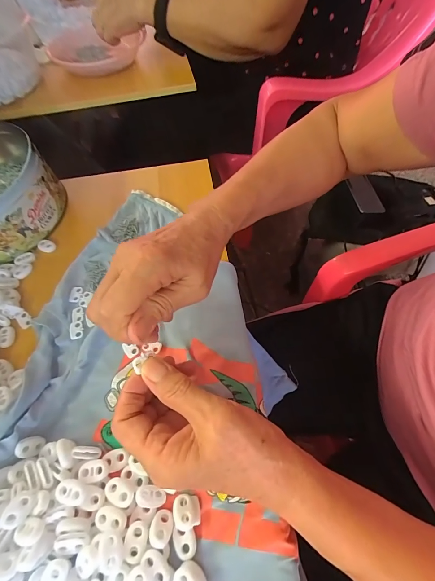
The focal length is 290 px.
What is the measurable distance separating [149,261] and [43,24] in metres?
0.834

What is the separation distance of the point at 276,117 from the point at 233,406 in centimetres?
64.1

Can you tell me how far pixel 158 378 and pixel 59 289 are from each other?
18.6cm

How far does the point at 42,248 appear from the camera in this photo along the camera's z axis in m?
0.358

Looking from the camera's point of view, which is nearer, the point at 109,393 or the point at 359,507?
the point at 359,507

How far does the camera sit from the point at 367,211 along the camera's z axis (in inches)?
23.29

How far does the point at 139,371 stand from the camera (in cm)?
20.6

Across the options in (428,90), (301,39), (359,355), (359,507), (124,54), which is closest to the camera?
(359,507)

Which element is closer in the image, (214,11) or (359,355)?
(359,355)

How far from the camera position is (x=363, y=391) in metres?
0.370

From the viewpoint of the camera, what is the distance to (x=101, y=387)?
268 mm

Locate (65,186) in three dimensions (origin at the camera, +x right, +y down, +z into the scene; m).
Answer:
(-0.219, -0.150, 0.424)

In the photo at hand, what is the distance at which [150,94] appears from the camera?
0.563 metres

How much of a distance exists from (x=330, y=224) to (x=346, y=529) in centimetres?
57.2

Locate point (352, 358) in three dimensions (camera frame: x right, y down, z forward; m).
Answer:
(0.174, 0.088, 0.380)

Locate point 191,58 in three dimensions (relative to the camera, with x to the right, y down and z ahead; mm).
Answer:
(-52, -462, 587)

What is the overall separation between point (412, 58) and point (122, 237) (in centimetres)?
32.0

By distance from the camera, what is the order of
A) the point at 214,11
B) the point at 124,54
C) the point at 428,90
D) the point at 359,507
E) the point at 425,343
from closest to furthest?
1. the point at 359,507
2. the point at 428,90
3. the point at 425,343
4. the point at 214,11
5. the point at 124,54

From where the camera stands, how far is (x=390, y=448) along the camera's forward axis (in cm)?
34.0

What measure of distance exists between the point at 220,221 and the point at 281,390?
0.830ft

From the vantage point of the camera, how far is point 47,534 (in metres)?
0.205

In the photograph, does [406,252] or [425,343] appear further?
[406,252]

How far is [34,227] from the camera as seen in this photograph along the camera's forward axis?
1.146ft
